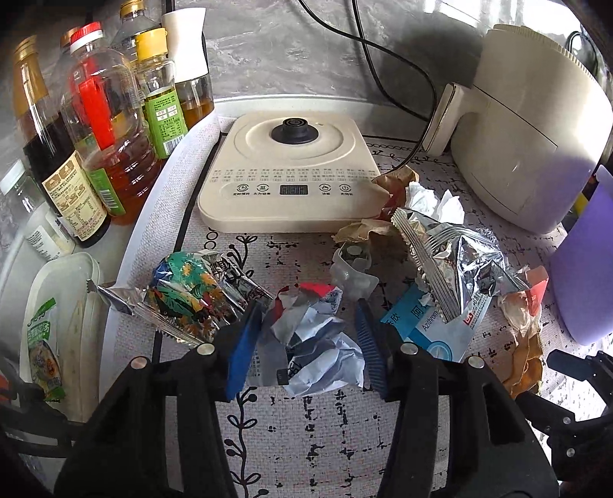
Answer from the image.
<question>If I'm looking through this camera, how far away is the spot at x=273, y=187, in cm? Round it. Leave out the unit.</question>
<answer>20</answer>
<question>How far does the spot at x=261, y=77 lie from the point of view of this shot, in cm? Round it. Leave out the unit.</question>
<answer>28</answer>
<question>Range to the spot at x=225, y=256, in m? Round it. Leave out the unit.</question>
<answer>0.19</answer>
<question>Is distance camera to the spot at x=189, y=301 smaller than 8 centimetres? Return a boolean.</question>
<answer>false</answer>
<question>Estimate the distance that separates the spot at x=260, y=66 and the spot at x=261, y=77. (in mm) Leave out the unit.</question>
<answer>18</answer>
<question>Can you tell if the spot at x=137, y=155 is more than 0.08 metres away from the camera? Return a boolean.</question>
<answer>true</answer>
